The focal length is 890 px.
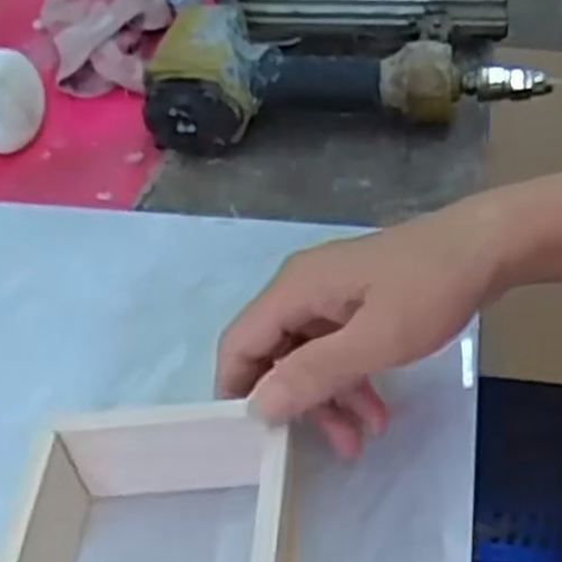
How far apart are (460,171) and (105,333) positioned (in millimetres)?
238

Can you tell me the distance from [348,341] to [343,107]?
26.0 cm

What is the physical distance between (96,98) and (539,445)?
0.542 meters

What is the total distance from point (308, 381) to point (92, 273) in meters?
0.193

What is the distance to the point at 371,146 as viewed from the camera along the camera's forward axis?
0.574 m

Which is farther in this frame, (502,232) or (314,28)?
(314,28)

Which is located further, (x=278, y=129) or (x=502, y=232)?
(x=278, y=129)

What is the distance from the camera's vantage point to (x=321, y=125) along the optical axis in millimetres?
578

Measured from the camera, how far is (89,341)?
0.473m

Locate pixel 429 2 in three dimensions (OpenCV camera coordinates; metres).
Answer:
(0.108, -0.203, 0.630)

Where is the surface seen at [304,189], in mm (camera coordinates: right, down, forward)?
(15, -57, 549)

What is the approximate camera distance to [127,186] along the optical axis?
0.578 metres

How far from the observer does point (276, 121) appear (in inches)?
22.90

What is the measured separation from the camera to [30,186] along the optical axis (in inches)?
23.27

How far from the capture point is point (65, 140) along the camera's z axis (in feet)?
2.033

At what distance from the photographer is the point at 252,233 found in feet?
1.687

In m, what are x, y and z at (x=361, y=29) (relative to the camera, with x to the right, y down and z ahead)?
(0.057, -0.179, 0.622)

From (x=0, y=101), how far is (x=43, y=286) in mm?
156

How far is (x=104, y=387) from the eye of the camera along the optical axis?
0.454m

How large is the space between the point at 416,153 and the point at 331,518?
10.39 inches
